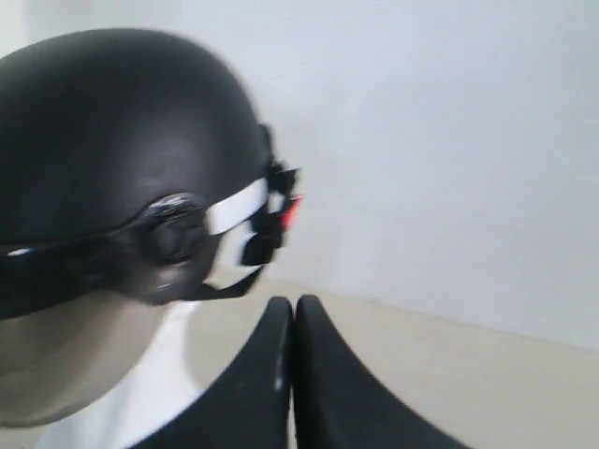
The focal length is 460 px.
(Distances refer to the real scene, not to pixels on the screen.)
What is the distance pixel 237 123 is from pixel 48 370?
166 mm

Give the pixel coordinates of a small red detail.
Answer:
(291, 210)

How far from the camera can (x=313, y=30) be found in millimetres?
648

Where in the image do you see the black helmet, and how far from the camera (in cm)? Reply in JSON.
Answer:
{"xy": [104, 130], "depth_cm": 22.7}

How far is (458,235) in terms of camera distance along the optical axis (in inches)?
25.44

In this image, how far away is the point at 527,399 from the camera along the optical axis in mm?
535

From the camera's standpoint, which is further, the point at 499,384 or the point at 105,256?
the point at 499,384

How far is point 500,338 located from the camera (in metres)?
0.65

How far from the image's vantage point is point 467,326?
683mm

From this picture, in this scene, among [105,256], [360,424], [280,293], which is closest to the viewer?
[360,424]

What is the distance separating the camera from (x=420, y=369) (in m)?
0.59

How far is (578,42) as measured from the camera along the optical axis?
51.1 cm

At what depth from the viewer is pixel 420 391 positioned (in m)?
0.55

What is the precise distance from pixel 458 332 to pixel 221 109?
0.54 m

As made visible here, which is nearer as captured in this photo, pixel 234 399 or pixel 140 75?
pixel 234 399

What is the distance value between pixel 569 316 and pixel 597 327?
34 millimetres

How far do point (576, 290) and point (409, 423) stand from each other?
0.64 m

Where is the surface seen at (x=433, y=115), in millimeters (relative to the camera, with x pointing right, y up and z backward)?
(179, 117, -610)

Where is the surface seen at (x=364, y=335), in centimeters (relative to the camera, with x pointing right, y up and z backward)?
(9.6, -18.9, -66.6)
